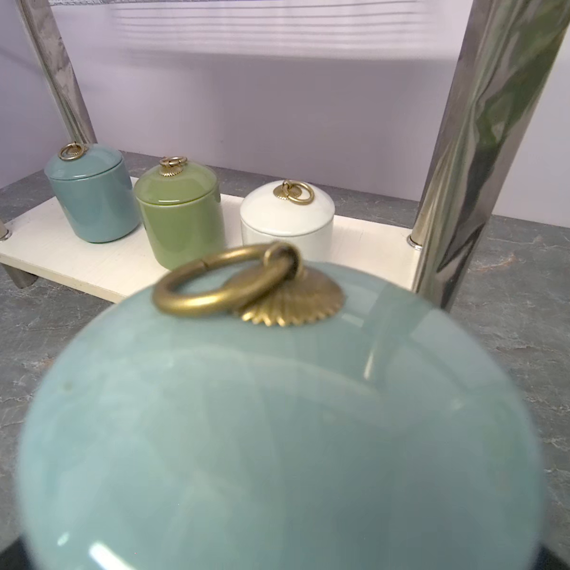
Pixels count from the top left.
(1) I need the green canister near (176,191) at the white canister near (287,210). Do I move it left or right in the picture?
A. left
B. right
Solution: B. right
(2) The green canister near (176,191) stays where it is. Does the pale blue canister near (87,175) need to be moved left or right to reach it?
A. right
B. left
Solution: A. right
(3) With the gripper camera view in mind, would the pale blue canister near (87,175) be narrower than 7 in?
A. Yes
B. No
Solution: A. Yes
